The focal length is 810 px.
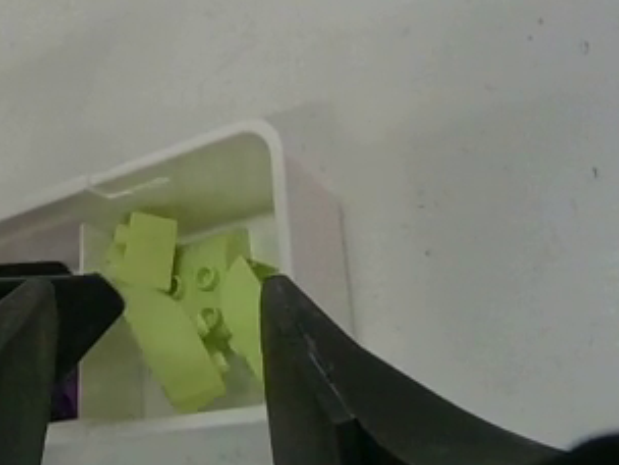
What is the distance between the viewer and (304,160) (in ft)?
1.083

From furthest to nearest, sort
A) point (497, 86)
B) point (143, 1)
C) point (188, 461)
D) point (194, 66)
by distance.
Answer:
point (143, 1) > point (194, 66) > point (188, 461) > point (497, 86)

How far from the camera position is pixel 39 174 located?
0.413 meters

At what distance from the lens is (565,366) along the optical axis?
0.264 m

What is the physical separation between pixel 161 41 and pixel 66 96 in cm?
6.8

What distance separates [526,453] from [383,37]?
0.881 feet

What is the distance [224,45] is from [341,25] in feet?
0.197

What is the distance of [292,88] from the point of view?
0.342m

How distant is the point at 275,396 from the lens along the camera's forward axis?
132 mm

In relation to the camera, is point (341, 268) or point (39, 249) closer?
point (341, 268)

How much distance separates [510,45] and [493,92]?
0.018 metres

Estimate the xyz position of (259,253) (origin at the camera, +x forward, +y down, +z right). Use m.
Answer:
(0.328, 0.008, -0.021)

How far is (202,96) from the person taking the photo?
14.43 inches

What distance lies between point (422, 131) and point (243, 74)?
9.3 cm

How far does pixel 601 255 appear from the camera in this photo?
0.266 m

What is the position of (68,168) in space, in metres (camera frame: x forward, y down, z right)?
(0.402, -0.033, -0.124)

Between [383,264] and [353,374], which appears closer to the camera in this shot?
[353,374]

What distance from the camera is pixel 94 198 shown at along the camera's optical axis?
310 millimetres

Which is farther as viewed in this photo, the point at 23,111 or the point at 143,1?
the point at 23,111

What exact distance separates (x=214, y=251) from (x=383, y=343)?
2.88 inches

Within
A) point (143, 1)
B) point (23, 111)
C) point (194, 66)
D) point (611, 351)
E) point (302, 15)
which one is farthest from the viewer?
point (23, 111)

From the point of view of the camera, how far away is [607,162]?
27.2 centimetres

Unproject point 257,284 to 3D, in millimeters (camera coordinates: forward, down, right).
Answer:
(284, 18, -19)
